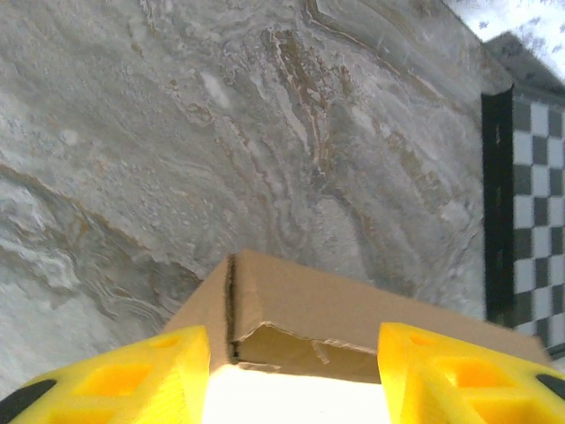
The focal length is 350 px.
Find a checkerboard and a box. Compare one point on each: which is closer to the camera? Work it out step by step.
Checkerboard: pixel (538, 121), depth ≈ 44.6 cm
Box: pixel (293, 329), depth ≈ 13.7 cm
Comparison: 13.7 < 44.6
Closer to the camera: box
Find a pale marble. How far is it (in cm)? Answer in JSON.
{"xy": [177, 134], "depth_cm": 27.1}
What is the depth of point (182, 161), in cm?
27.3
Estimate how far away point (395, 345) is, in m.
0.08
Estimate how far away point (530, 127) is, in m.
0.44
